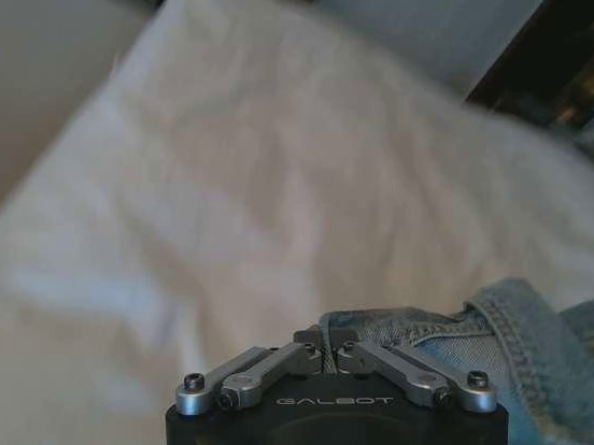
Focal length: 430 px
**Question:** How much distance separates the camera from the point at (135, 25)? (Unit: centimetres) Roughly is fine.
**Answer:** About 107 centimetres.

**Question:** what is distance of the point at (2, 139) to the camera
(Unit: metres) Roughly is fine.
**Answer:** Roughly 0.61 metres.

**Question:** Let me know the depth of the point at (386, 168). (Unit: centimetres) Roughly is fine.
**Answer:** It's about 70 centimetres away.

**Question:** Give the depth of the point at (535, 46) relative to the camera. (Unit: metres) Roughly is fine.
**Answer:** Depth: 3.14 metres.

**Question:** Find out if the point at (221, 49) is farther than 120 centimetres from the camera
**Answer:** nope

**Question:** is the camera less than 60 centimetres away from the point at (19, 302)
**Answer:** yep

